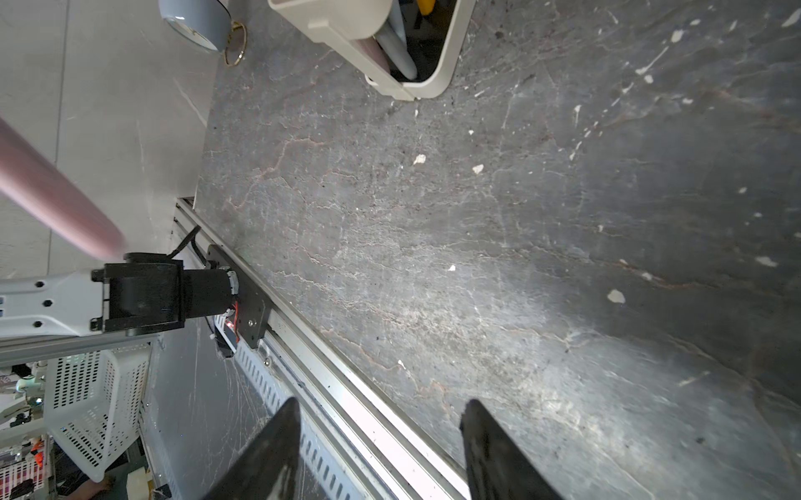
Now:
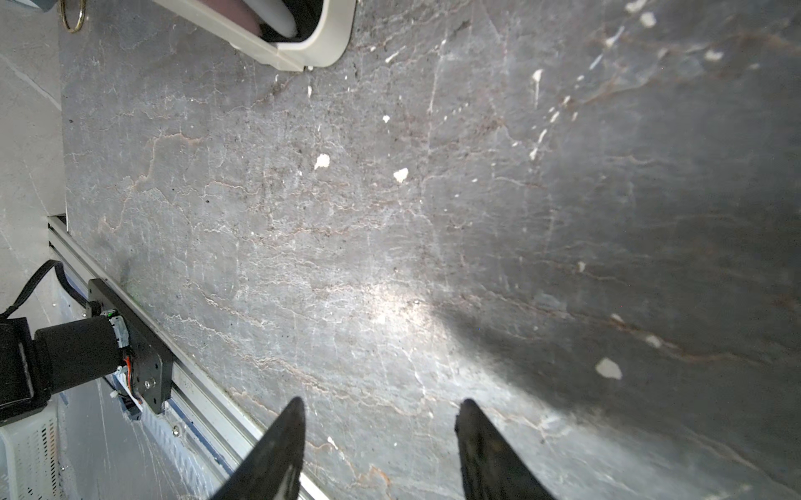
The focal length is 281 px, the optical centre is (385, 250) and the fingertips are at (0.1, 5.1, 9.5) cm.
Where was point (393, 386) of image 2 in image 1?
[456, 317]
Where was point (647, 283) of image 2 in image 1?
[643, 238]
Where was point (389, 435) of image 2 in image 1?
[450, 354]
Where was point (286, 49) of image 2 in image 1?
[408, 86]
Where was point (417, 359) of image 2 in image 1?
[477, 296]
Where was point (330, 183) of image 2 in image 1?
[424, 174]
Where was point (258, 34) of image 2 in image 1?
[391, 76]
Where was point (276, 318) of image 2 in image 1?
[367, 270]
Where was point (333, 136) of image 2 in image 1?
[430, 142]
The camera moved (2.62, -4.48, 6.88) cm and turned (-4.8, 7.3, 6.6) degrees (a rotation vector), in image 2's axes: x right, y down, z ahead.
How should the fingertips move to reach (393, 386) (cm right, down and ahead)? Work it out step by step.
Match in image 1: (456, 317)
Lens distortion: small
With the camera's turn undone = (456, 317) rotated by (4.8, -7.3, -6.6) degrees = (424, 285)
Disparity in y = 285 - 386 = -101 px
Pixels from centre = 285 - 250 = 35 px
Depth = (focal length * move down - pixels from centre * move ahead) / disparity = (281 * (-4.48) - 35 * 6.88) / (-101) = (-1258.88 - 240.8) / (-101) = -1499.68 / (-101) = 14.8 cm
Right of the camera ≈ 0.4 cm
Down from the camera ≈ 6.7 cm
Offset = (right, down, depth) - fingertips = (0.4, 6.7, 14.8) - (0.1, 5.1, 9.5) = (0.3, 1.6, 5.3) cm
Is that point where the fingertips would close? no
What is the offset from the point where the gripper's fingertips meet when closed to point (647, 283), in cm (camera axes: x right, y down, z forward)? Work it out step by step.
Match in image 1: (643, 238)
Lens distortion: small
With the camera's turn undone = (643, 238) rotated by (4.8, -7.3, -6.6) degrees = (582, 192)
Disparity in y = 192 - 283 = -91 px
Pixels from centre = 192 - 250 = -58 px
Depth = (focal length * move down - pixels from centre * move ahead) / disparity = (281 * (-4.48) - (-58) * 6.88) / (-91) = (-1258.88 - (-399.04)) / (-91) = -859.84 / (-91) = 9.4 cm
Right of the camera = (x - centre x) * depth / focal length = (647 - 385) * 9.4 / 281 = 8.8 cm
Down from the camera = (y - centre y) * depth / focal length = (283 - 250) * 9.4 / 281 = 1.1 cm
Offset = (right, down, depth) - fingertips = (8.8, 1.1, 9.4) - (0.1, 5.1, 9.5) = (8.7, -4.0, -0.1) cm
Is that point where the fingertips would close? no
